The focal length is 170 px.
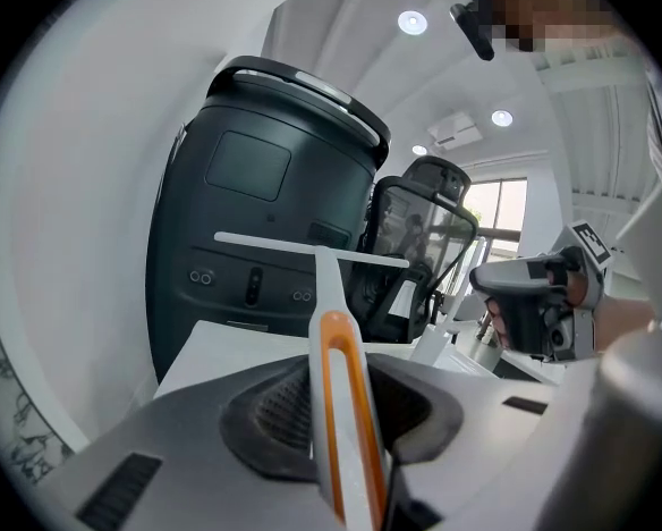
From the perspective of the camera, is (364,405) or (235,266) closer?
(364,405)

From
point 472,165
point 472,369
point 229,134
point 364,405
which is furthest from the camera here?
point 472,165

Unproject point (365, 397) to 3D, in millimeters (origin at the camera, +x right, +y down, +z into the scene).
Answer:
(18, 69, 74)

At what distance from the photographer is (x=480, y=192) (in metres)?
3.802

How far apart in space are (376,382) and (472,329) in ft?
13.234

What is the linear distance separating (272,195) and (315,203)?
0.314 ft

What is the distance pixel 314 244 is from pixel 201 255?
246mm

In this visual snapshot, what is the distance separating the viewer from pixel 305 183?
0.355m

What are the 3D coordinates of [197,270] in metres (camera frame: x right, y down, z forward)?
(-0.275, 0.009, 0.305)

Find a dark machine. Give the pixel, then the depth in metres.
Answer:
(268, 210), 0.336 metres

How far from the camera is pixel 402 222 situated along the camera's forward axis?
62.3 centimetres

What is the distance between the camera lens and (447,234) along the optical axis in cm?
61.6

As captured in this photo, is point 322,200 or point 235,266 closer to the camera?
point 235,266

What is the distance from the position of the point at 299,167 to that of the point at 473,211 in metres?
5.777

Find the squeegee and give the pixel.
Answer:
[340, 403]

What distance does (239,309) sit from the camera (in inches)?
13.86

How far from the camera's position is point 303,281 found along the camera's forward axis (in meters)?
0.404

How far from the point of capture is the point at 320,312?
9.9 centimetres

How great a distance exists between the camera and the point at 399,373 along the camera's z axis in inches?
2.70

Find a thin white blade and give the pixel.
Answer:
[311,250]
